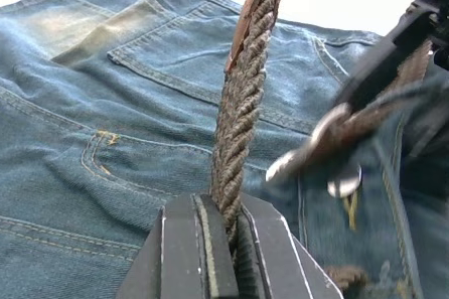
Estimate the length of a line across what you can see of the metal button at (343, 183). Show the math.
Physical size ≈ 1.9 cm
Edges: (331, 195), (361, 168)
Size in pixels = √((361 - 331)² + (195 - 168)²) = 40 px
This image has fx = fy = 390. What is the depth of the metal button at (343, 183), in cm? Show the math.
Distance from the camera = focal length × physical size / size in pixels = 390 × 1.9 / 40 = 18.5 cm
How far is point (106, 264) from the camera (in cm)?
19.2
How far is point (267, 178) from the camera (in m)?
0.214
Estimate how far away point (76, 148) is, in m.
0.249
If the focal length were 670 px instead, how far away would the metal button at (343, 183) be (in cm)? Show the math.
Distance from the camera = focal length × physical size / size in pixels = 670 × 1.9 / 40 = 31.8 cm
